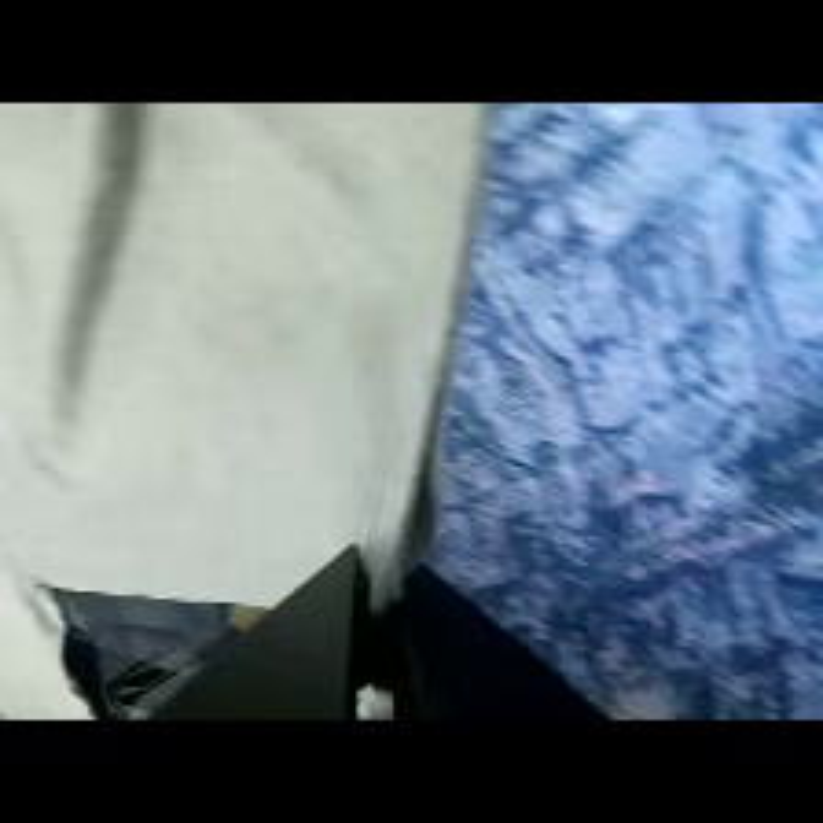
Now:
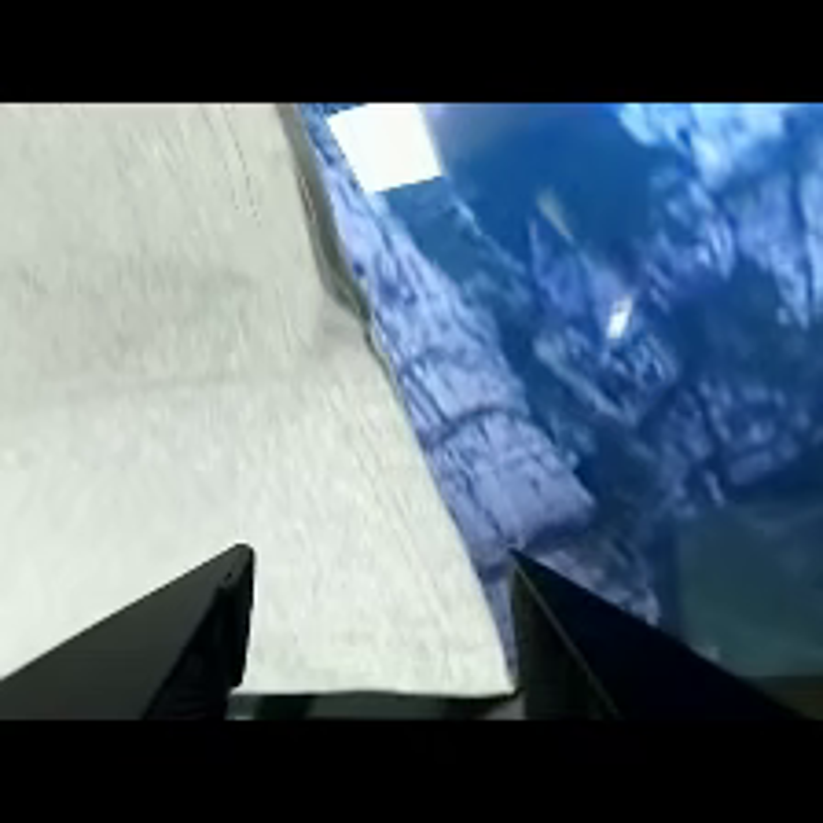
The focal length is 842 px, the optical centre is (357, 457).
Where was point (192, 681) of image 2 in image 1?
on the gripper
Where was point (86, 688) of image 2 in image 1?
on the gripper
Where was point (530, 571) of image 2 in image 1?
on the gripper
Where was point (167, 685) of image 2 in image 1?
on the gripper
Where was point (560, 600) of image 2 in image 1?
on the gripper
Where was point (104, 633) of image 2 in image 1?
on the gripper
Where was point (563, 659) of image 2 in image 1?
on the gripper
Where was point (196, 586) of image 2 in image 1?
on the gripper
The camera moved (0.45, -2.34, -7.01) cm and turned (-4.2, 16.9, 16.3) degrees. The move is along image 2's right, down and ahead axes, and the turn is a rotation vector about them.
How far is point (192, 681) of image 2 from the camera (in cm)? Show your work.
In image 1: it moves with the camera, so can't triangulate
Depth by eye ~ 15.9 cm
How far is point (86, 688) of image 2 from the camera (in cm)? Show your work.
In image 1: it moves with the camera, so can't triangulate
Depth by eye ~ 13.4 cm
